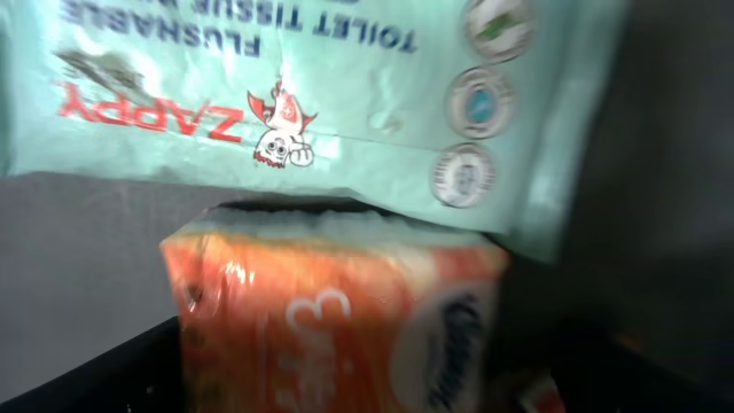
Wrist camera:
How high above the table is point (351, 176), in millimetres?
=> Its height is 21mm.
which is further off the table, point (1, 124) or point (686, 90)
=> Point (1, 124) is higher.
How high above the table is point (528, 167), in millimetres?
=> Its height is 18mm.
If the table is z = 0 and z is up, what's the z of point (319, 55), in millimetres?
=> Its height is 24mm.
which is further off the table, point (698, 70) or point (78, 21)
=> Point (78, 21) is higher.
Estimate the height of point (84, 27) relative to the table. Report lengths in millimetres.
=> Its height is 26mm.
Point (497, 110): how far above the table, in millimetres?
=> It's 21mm up.
